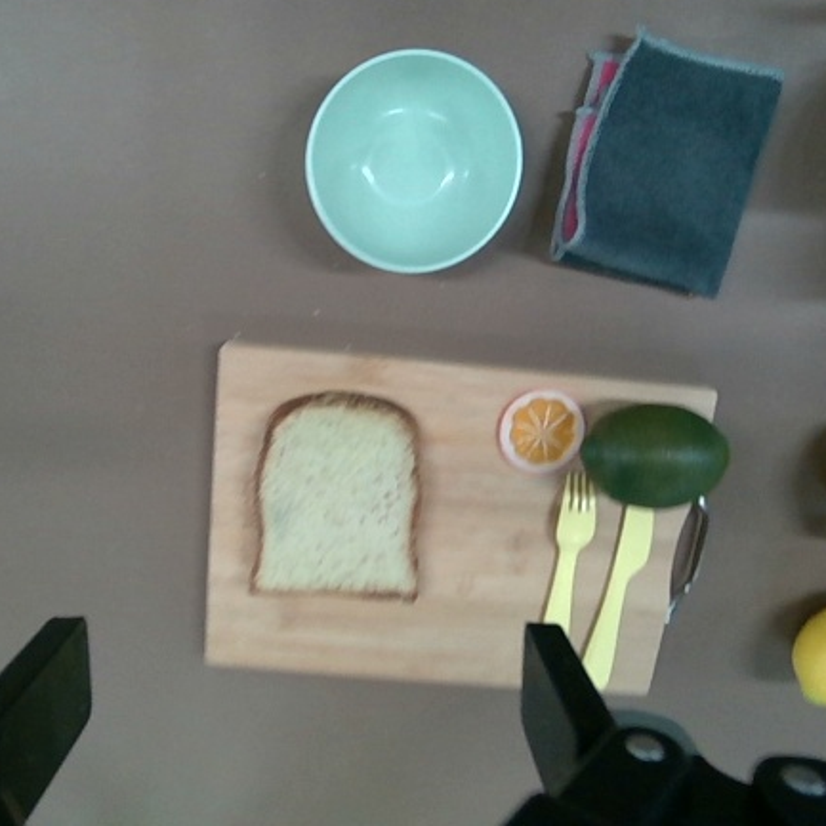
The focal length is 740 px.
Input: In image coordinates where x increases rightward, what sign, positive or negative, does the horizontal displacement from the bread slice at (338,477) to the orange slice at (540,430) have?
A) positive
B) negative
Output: A) positive
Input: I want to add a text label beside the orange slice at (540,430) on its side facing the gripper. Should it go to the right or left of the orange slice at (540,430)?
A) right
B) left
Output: B) left
